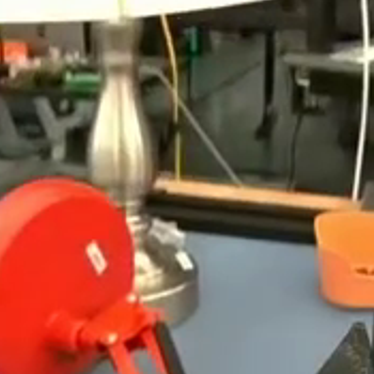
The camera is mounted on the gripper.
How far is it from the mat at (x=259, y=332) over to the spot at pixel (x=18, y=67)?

185.1 centimetres

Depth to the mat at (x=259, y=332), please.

57.7 centimetres

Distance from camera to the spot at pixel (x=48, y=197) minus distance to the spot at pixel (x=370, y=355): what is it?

38.0 centimetres

